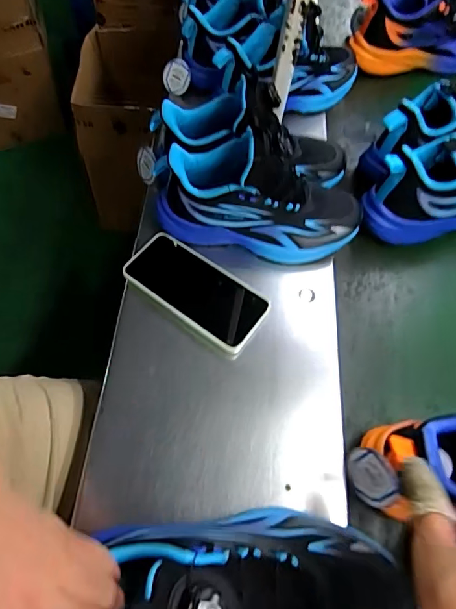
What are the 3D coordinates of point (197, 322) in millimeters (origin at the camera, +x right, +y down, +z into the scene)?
(-39, 13, 466)

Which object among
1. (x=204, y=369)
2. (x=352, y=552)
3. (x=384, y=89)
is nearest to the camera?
(x=352, y=552)

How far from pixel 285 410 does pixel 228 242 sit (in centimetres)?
19.5

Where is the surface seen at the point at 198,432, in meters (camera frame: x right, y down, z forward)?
(-0.036, 0.120, 0.439)

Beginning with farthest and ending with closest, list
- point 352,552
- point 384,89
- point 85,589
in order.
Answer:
point 384,89 > point 352,552 > point 85,589

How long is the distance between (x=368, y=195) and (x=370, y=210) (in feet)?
0.077

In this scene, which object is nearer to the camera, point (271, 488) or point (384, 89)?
point (271, 488)

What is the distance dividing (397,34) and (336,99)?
15.7 cm

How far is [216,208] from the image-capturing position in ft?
1.540

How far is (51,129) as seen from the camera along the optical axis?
1.479m

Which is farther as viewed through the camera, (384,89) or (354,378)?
(384,89)

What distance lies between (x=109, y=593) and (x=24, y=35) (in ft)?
4.561

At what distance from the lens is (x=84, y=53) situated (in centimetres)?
100.7

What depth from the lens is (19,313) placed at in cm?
148.9

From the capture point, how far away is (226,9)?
60.2cm

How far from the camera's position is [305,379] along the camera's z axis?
1.603 ft

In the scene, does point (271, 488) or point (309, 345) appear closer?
point (271, 488)

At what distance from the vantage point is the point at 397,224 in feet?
1.793

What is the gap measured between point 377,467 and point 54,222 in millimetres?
1420

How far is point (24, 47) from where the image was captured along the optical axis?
114.1cm

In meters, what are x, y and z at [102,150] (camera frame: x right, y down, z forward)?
(-0.331, -0.404, 1.044)

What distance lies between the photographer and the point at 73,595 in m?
0.246

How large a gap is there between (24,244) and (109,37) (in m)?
0.791
